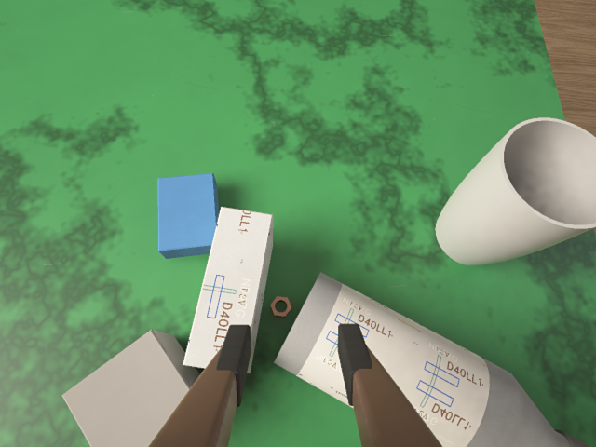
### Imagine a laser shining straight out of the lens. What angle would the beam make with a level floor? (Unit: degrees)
Roughly 68°

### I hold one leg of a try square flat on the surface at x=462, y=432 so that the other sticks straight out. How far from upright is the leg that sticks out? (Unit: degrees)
Roughly 30°

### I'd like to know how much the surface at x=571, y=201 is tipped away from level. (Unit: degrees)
Roughly 88°

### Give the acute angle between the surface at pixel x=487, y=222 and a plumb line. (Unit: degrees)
Roughly 2°

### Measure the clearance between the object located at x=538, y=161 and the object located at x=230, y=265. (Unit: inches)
Roughly 5 inches

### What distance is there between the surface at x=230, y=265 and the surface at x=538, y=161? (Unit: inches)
Roughly 8 inches

